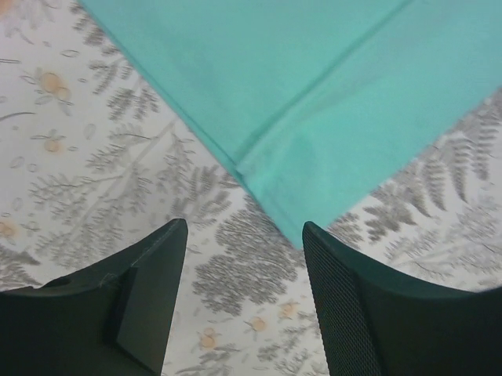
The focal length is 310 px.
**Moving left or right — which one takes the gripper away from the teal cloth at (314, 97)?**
Left

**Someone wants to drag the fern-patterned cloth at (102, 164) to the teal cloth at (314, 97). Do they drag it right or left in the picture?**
Right

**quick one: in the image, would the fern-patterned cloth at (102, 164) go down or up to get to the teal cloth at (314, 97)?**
Up

